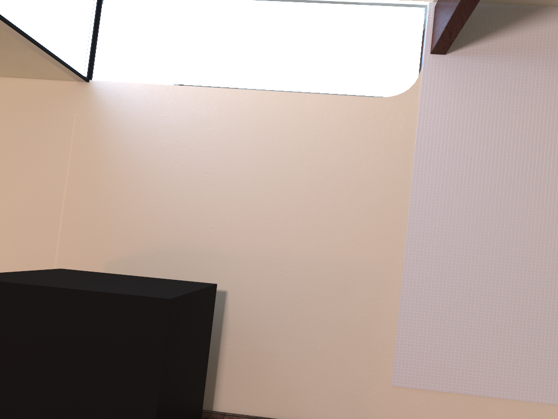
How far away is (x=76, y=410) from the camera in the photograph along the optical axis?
70.2 inches

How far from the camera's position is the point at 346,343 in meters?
2.80

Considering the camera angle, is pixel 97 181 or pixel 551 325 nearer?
pixel 551 325

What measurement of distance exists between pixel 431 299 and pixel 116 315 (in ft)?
5.81

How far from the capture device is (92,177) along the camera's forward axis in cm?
298

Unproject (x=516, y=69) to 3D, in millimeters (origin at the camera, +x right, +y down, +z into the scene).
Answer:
(1382, -930, 2812)

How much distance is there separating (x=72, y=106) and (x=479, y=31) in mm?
2516

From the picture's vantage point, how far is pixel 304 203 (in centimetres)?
285

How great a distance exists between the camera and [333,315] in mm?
2809

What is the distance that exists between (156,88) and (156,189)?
0.63 m

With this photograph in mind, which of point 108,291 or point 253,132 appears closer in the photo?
point 108,291

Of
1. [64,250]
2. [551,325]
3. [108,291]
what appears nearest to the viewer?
[108,291]

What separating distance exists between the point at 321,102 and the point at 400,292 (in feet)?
3.98

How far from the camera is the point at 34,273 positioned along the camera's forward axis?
2251 mm

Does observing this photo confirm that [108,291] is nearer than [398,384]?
Yes

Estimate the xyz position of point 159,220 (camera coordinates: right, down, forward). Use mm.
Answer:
(-723, -49, 2919)

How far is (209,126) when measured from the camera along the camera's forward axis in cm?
294

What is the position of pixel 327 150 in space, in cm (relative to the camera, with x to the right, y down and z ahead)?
(29, -46, 286)

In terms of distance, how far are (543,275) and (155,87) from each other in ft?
8.34

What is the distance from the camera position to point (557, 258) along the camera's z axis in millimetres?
2708

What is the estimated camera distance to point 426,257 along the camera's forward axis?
2768 millimetres

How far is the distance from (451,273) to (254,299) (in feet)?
3.75

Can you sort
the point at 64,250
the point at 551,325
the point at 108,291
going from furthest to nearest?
the point at 64,250, the point at 551,325, the point at 108,291
